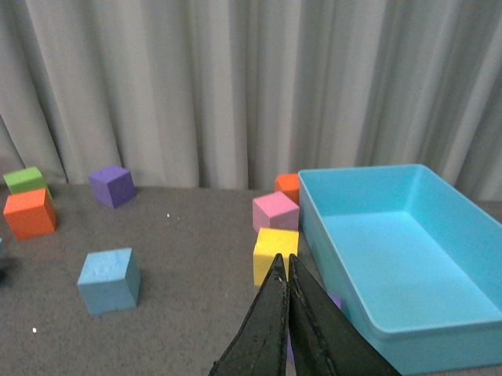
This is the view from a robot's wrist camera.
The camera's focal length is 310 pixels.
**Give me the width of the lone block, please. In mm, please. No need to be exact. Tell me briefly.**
The lone block measures 81 millimeters across.

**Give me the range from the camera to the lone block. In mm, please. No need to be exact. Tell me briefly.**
Looking through the camera, the lone block is about 386 millimeters away.

